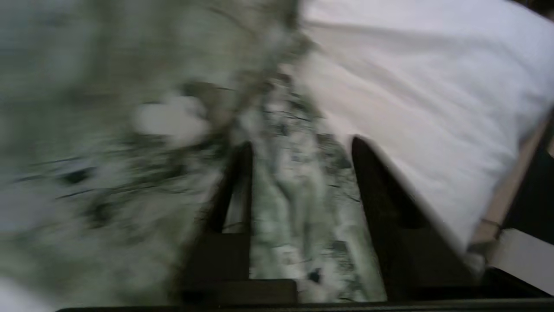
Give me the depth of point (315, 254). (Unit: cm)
30.2

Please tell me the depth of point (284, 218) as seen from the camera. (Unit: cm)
30.2

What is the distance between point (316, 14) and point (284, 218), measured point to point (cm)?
29.0

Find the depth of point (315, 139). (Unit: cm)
34.3

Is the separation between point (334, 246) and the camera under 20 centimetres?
No.

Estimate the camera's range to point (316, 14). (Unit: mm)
400

